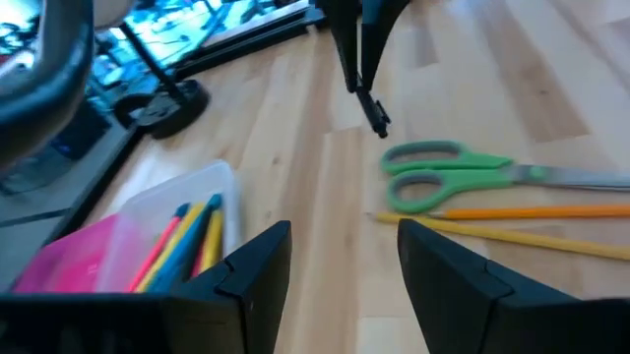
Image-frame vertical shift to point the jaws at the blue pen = down
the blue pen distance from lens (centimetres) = 29.6
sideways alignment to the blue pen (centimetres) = 13.4 to the left
